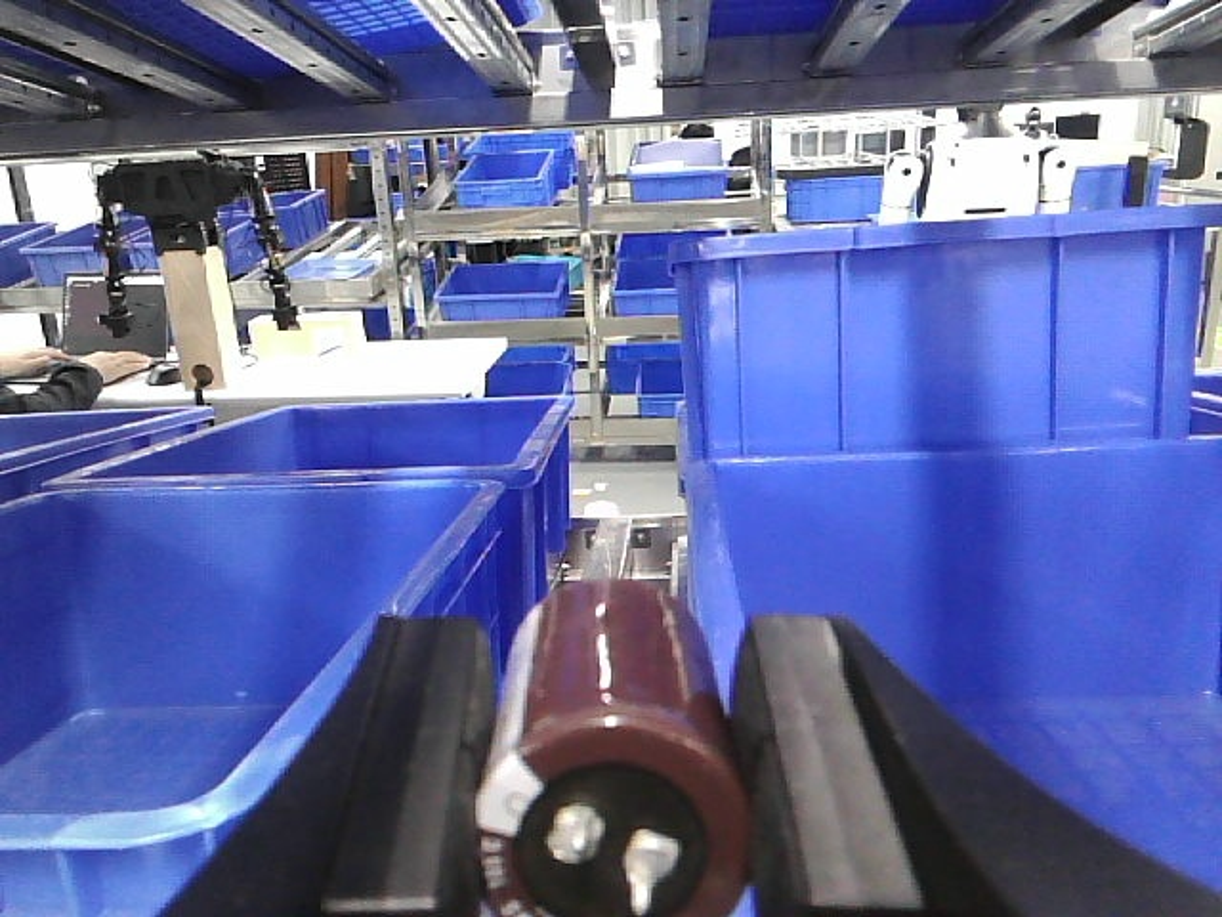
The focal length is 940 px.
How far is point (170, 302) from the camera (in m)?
1.781
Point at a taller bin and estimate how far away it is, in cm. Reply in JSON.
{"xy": [936, 323], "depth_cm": 59.4}
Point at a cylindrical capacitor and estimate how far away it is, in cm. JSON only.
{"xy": [615, 669], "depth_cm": 10.5}
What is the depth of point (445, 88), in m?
0.939
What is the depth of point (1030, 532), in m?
0.576
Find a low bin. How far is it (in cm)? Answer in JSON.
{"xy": [249, 572], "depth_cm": 64.0}
